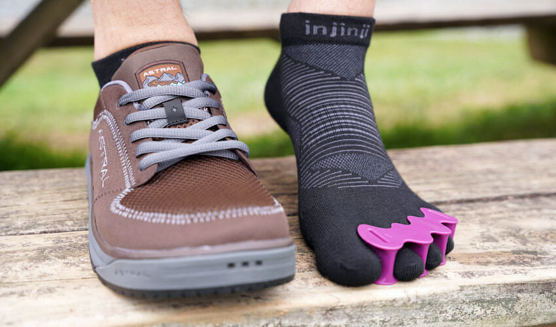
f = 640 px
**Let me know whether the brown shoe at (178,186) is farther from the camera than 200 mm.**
yes

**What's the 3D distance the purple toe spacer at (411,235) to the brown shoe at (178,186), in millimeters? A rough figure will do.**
143

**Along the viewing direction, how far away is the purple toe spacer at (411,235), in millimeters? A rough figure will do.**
387

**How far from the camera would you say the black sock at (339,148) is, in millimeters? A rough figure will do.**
465

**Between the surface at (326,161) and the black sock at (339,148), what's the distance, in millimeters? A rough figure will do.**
15

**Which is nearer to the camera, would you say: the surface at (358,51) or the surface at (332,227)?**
surface at (332,227)

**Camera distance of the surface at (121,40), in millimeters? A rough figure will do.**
469

